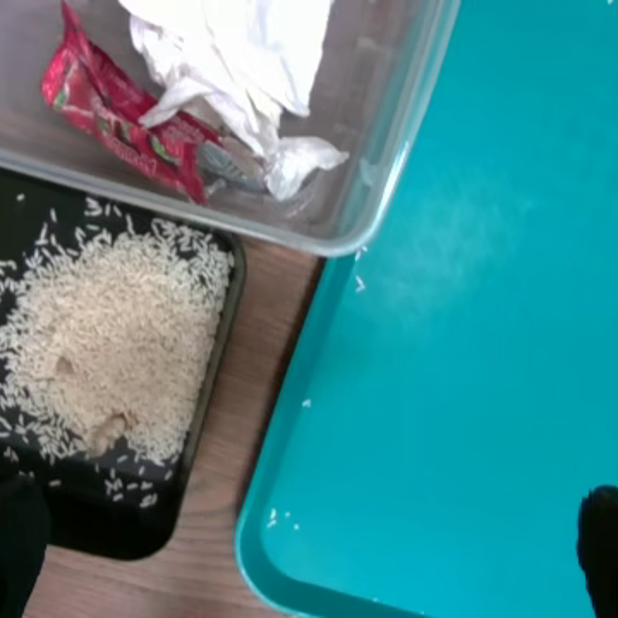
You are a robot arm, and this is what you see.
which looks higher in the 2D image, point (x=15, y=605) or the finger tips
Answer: In the 2D image, the finger tips appear higher than point (x=15, y=605).
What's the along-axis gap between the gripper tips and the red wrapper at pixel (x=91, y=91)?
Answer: 19.8 cm forward.
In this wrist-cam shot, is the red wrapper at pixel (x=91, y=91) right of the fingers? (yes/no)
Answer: No.
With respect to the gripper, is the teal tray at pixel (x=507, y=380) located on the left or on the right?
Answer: Pretty sure it's right.
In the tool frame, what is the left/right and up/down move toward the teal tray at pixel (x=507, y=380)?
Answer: Move the gripper 11.4 cm right and 11.3 cm down.
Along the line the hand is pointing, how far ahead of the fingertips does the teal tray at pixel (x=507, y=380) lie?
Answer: 21.2 cm in the pointing direction.
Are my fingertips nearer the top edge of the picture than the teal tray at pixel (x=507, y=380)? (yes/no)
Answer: No.
